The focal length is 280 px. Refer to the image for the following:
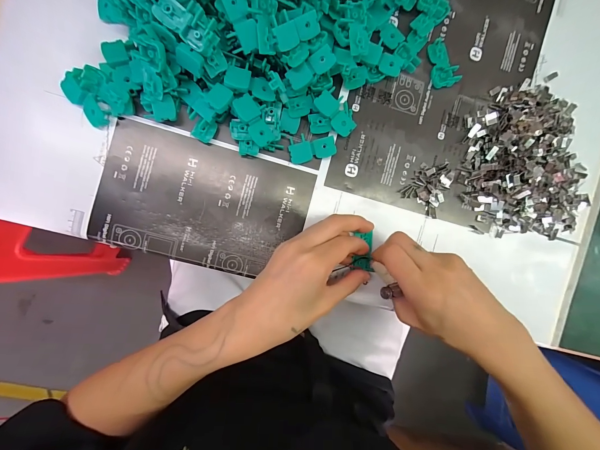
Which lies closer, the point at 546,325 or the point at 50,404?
the point at 50,404

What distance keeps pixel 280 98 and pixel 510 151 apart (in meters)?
0.232

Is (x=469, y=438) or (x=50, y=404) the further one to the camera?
(x=469, y=438)

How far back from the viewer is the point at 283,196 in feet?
0.867

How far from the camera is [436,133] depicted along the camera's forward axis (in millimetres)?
281

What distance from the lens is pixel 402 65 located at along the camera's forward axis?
0.263m

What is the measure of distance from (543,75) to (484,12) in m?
0.090

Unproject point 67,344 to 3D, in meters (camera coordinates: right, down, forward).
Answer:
(-0.777, 0.401, 0.939)

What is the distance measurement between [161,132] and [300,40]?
0.470ft

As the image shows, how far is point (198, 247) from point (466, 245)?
0.875 ft

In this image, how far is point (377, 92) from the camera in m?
0.272

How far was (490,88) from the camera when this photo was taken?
285mm

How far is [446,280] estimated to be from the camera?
0.705 feet

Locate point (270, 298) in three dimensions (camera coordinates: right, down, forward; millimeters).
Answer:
(-22, 56, 214)

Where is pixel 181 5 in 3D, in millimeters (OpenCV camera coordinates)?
(-84, -155, 199)

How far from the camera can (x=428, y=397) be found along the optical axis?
3.307 feet

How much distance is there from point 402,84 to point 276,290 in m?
0.229

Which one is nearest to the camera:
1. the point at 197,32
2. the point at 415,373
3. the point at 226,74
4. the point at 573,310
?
the point at 197,32

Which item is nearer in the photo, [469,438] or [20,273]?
[20,273]

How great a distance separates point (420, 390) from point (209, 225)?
1120mm

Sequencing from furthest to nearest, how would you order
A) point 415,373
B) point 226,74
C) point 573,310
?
point 415,373 > point 573,310 > point 226,74

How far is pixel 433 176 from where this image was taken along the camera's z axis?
0.278 meters

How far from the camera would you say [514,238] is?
0.295m
